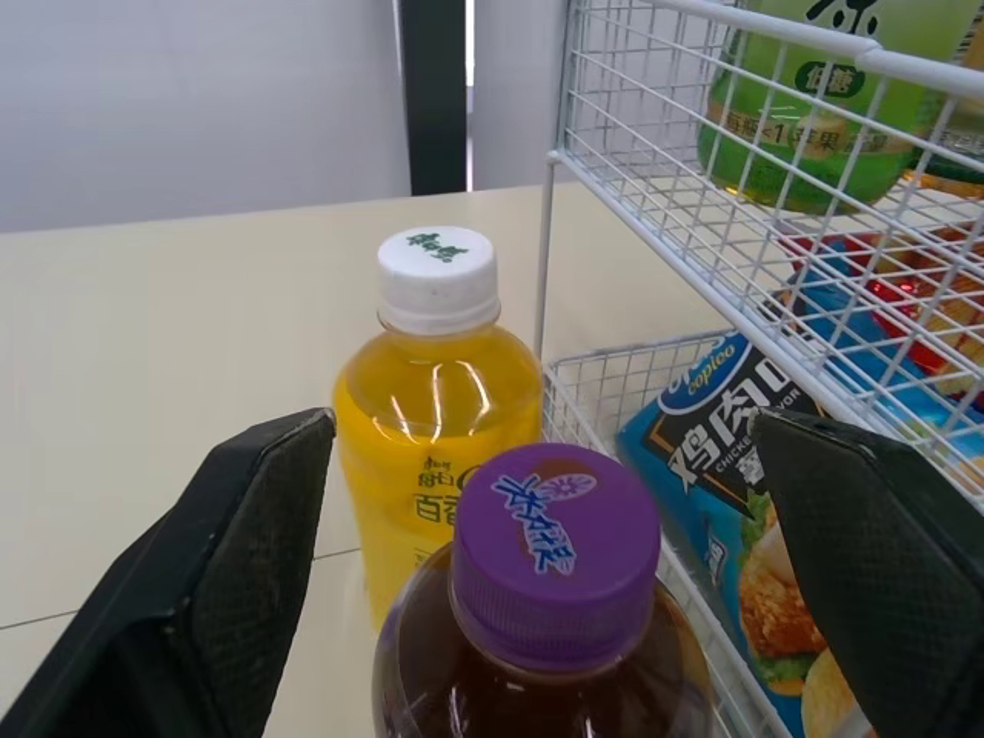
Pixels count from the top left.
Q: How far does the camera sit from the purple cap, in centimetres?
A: Approximately 7.1 cm
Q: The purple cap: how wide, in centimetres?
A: Approximately 2.5 cm
